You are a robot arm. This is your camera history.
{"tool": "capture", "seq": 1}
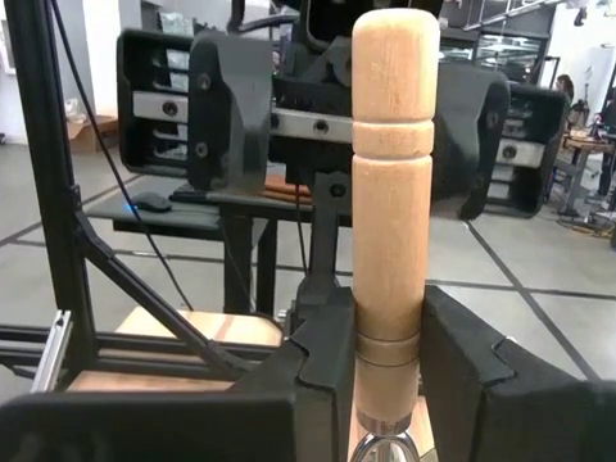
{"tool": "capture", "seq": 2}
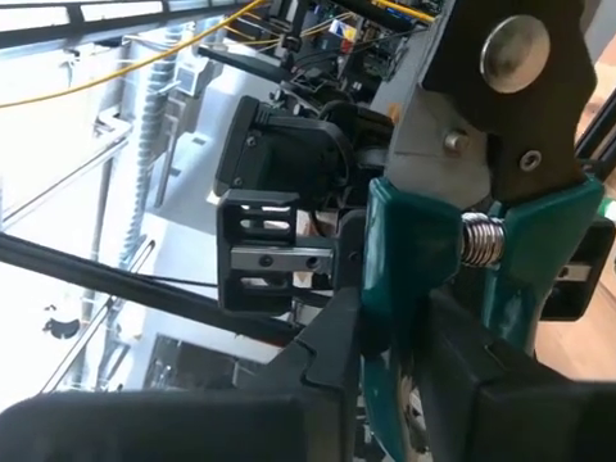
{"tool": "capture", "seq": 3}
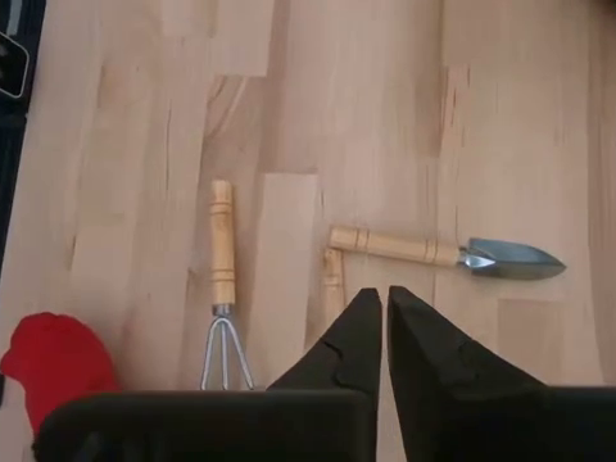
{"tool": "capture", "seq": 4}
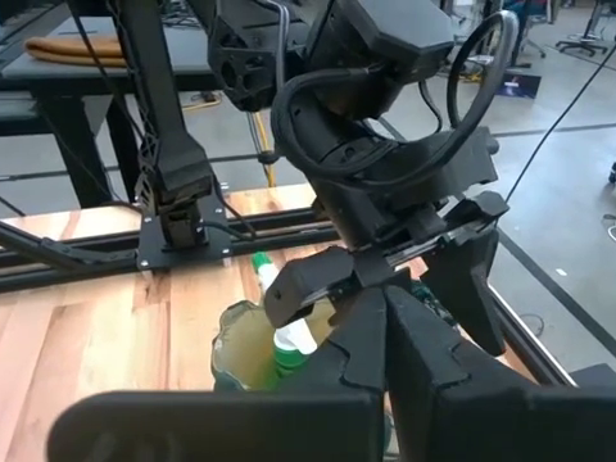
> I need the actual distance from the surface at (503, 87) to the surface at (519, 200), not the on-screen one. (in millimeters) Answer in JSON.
{"estimate_mm": 2155}
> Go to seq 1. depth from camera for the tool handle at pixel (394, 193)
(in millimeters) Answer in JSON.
{"estimate_mm": 84}
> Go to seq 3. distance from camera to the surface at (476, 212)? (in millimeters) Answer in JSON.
{"estimate_mm": 299}
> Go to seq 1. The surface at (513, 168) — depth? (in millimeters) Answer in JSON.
{"estimate_mm": 185}
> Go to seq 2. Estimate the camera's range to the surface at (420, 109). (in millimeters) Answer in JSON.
{"estimate_mm": 74}
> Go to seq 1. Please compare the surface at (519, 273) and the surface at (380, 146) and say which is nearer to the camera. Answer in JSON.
{"estimate": "surface at (380, 146)"}
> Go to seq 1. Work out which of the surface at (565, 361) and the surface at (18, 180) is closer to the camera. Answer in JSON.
{"estimate": "surface at (565, 361)"}
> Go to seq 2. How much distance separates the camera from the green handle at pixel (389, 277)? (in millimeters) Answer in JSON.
{"estimate_mm": 84}
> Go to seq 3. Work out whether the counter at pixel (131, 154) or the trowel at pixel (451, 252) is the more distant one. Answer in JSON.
{"estimate": "counter"}
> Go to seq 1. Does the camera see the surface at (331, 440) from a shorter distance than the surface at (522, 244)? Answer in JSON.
{"estimate": true}
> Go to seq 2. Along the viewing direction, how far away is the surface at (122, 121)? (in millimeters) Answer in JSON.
{"estimate_mm": 4510}
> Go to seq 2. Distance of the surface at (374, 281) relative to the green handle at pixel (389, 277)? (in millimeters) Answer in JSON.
{"estimate_mm": 4}
